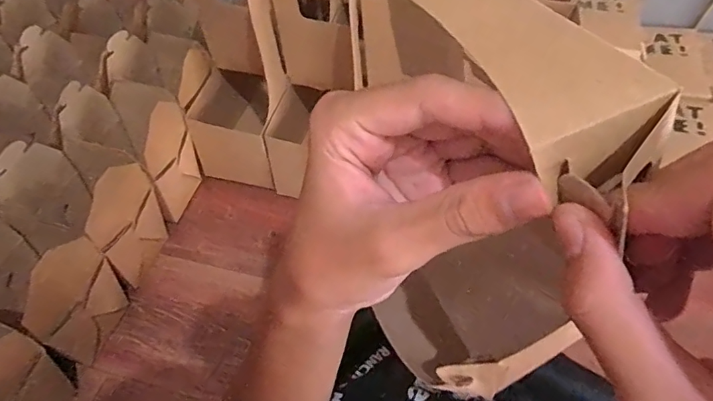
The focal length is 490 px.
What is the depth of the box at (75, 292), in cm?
41.8
